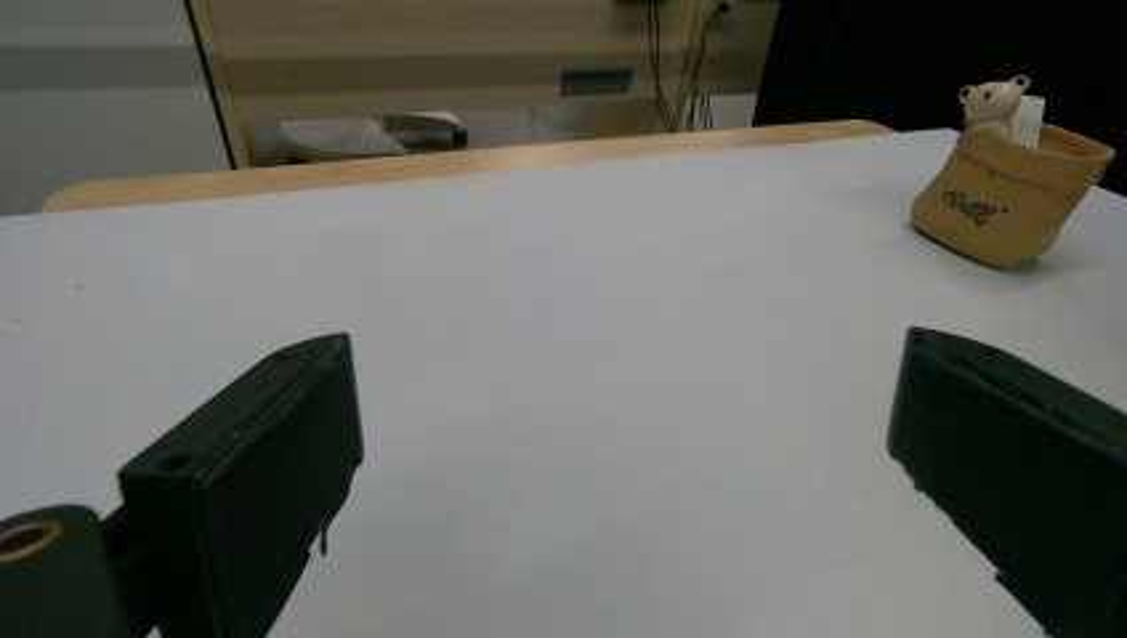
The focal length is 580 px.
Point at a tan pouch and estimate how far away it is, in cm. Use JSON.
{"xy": [992, 208], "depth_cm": 35.5}
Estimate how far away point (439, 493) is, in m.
0.20
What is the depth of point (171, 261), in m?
0.30
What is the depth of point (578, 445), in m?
0.23
